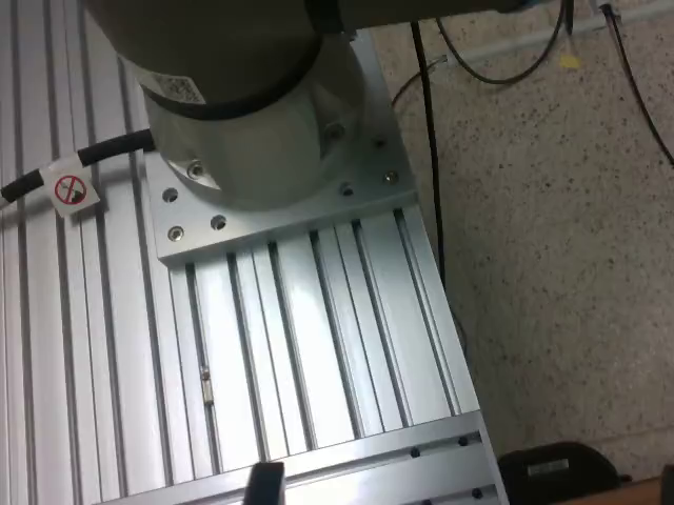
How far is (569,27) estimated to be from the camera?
1.301m

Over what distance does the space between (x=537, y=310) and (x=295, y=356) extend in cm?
81.8

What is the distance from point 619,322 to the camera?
1.110m

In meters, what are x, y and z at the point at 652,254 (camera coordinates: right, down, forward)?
(0.555, -0.001, 1.141)

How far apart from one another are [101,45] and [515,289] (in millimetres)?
848

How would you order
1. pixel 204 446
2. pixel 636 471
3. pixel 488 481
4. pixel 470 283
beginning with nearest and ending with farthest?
pixel 488 481, pixel 204 446, pixel 636 471, pixel 470 283

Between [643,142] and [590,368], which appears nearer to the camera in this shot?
[590,368]

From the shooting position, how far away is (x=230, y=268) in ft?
1.428

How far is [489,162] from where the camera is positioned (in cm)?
124.7

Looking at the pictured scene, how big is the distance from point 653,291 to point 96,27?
38.63 inches

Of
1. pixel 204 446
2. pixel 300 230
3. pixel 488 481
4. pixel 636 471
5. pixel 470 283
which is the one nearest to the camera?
pixel 488 481

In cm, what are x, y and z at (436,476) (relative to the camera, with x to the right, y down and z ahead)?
(5.7, 12.6, 36.8)

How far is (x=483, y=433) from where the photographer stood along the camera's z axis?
14.64 inches

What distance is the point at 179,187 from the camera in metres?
0.434

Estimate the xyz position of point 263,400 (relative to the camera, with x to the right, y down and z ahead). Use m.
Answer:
(-0.045, 0.091, 0.399)

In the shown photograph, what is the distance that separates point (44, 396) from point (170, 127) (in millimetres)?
192

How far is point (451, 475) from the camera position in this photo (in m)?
0.367

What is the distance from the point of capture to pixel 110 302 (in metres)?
0.442

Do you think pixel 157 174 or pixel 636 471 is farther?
pixel 636 471

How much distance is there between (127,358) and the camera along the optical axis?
0.421m

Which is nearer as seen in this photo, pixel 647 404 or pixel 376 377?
pixel 376 377

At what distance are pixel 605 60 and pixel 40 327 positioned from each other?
119.6 centimetres

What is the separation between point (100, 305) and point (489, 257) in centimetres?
86.7
